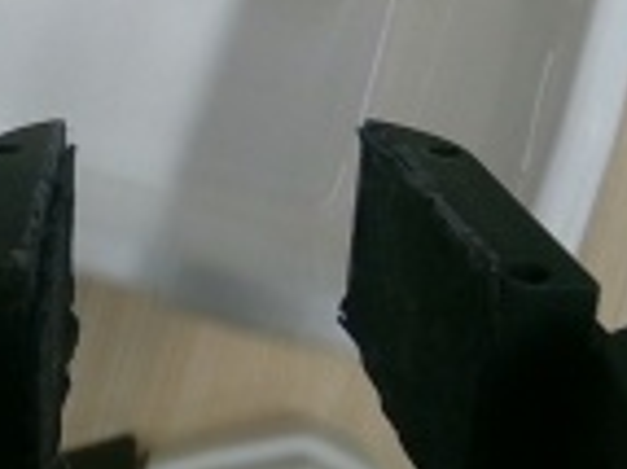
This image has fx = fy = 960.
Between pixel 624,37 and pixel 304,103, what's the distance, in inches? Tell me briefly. Estimated: 5.3 inches.
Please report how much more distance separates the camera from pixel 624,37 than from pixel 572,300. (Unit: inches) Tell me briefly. Around 2.2 inches deeper.
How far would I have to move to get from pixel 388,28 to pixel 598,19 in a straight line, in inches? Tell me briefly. Approximately 5.2 inches.
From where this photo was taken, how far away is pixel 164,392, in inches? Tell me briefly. Close to 10.3 inches.
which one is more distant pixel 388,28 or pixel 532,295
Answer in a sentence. Pixel 388,28 lies farther out.
